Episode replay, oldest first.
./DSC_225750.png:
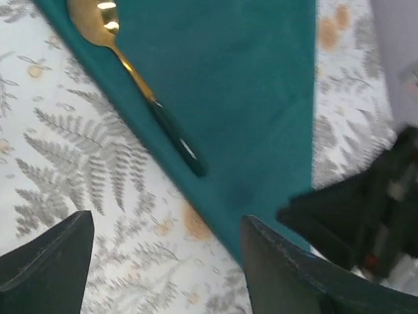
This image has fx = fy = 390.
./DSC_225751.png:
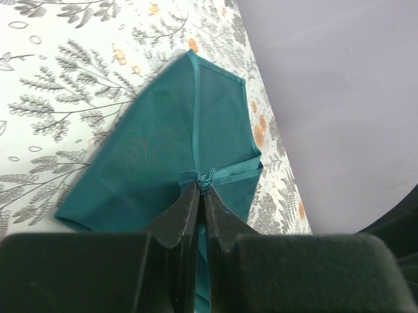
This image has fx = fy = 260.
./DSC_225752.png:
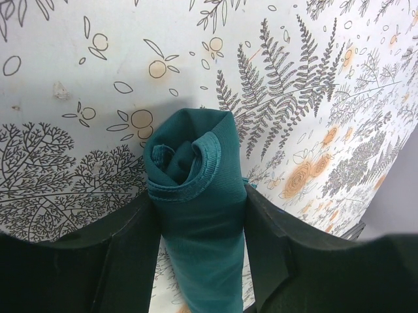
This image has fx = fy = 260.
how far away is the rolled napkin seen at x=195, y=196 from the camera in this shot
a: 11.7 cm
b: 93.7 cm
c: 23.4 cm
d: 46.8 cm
a
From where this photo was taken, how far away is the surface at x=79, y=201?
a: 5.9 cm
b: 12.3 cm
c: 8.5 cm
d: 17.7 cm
b
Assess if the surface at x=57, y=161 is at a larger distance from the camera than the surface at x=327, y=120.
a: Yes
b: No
b
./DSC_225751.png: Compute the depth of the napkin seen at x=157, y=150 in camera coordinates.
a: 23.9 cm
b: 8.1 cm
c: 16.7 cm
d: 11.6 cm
a
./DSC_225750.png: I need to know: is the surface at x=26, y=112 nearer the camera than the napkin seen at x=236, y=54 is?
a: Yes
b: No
a
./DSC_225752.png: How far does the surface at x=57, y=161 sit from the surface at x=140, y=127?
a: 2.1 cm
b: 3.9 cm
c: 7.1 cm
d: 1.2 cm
b
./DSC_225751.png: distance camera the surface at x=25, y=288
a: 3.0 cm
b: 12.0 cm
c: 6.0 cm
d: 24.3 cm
a
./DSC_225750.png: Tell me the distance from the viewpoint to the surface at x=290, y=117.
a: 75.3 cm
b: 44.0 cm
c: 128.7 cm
b
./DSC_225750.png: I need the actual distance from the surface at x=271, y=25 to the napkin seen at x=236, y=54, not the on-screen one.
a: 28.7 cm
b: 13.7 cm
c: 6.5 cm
c
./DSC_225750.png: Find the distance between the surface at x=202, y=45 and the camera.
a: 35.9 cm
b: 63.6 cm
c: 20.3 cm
a
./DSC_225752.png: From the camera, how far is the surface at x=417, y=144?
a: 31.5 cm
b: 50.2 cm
b
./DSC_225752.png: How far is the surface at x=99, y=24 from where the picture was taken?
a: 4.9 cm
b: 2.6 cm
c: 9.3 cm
c
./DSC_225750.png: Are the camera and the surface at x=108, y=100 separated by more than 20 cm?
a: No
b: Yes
b
